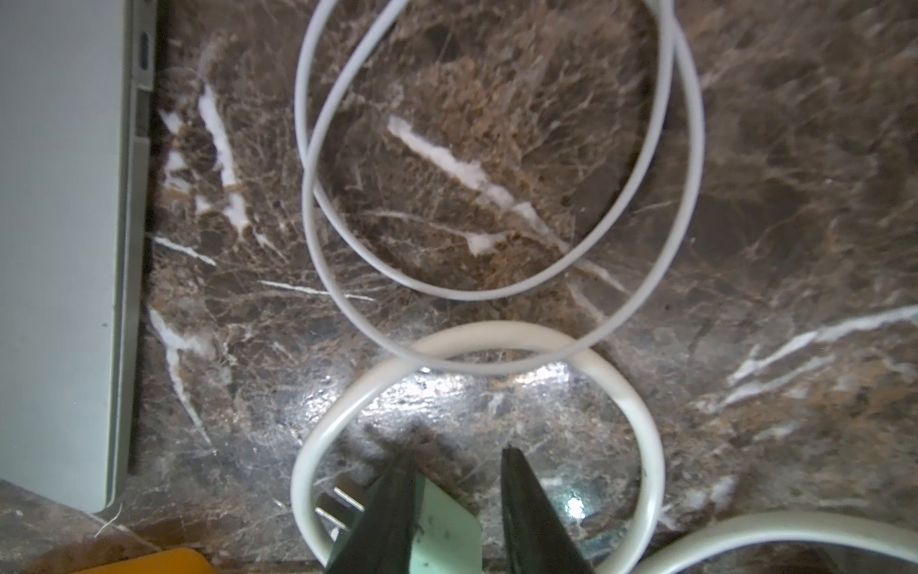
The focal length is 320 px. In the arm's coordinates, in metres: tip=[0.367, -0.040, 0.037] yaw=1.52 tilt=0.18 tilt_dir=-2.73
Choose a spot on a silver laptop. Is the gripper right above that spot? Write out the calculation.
Silver laptop: pixel (78, 52)
Going straight down, the gripper lands at: (465, 408)
Offset right in the image ~ -0.097 m
Offset up in the image ~ 0.104 m
Image right, in the arm's axes = (cos(yaw), sin(yaw)) = (cos(1.52), sin(1.52)) = (0.051, 0.999)
Image up, in the arm's axes = (-sin(yaw), cos(yaw)) = (-0.999, 0.051)
Move = offset right * image right + offset up * image up = -0.097 * (0.051, 0.999) + 0.104 * (-0.999, 0.051) = (-0.109, -0.092) m
Goal = tip + move = (0.367, -0.040) + (-0.109, -0.092) = (0.258, -0.132) m
Length of the move = sqrt((-0.109)**2 + (-0.092)**2) = 0.143 m
Lined up (within 0.02 m)? 0.143 >= 0.02, so no
